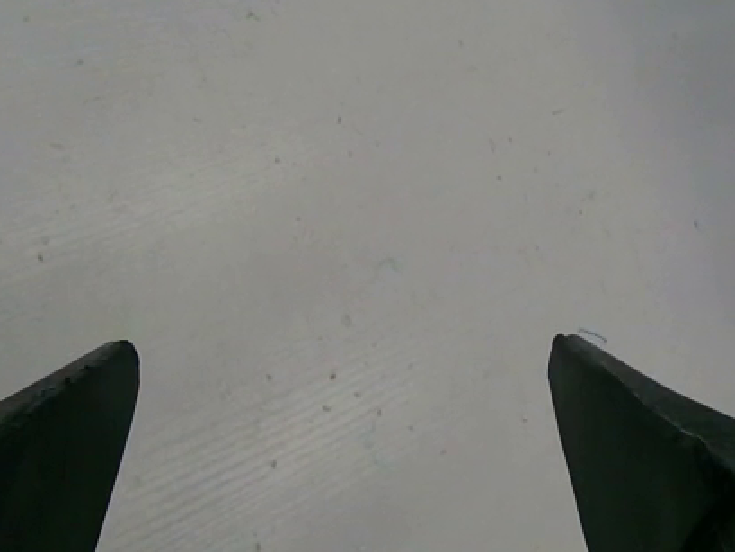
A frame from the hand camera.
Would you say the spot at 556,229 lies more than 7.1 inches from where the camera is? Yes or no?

Yes

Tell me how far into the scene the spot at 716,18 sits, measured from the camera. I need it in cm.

Looks like 54.5 centimeters.

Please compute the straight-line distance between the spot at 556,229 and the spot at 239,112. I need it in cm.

Close to 20.9 centimeters.

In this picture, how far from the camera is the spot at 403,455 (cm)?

36.6 centimeters, roughly.

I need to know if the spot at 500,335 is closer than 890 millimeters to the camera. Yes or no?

Yes

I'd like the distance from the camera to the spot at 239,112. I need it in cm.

Approximately 34.6 centimeters.

